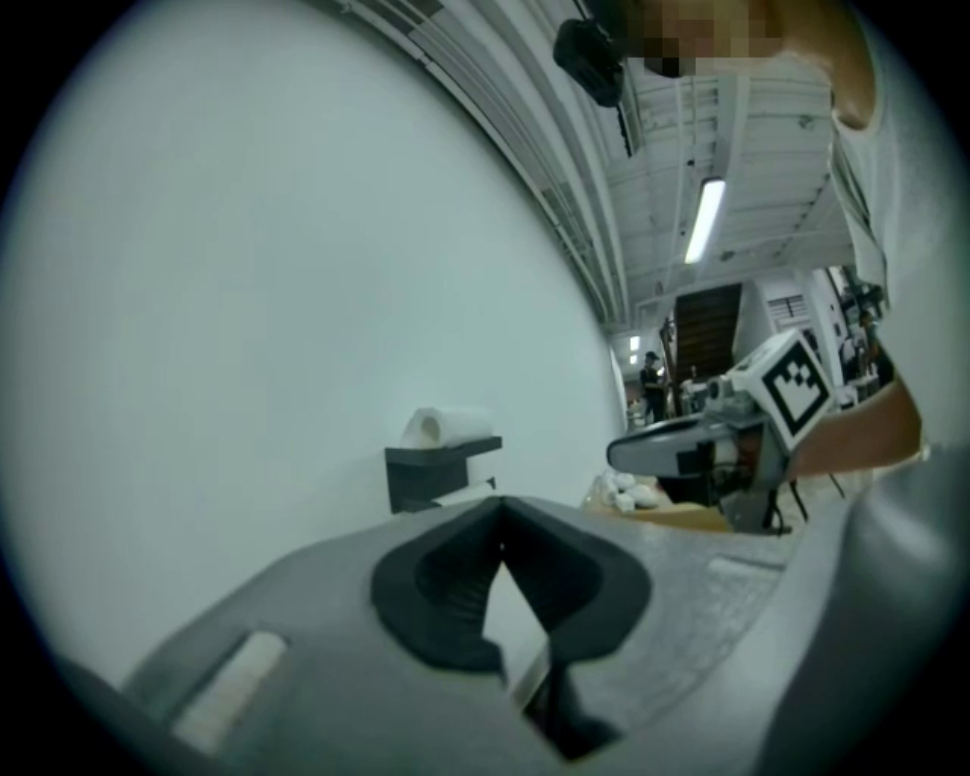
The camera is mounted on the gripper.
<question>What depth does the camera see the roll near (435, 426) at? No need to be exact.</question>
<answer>The roll near (435, 426) sits about 287 millimeters away.</answer>
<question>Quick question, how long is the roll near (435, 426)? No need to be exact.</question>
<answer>close to 125 millimeters</answer>
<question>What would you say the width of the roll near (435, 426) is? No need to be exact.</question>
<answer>Somewhere near 47 millimeters.</answer>
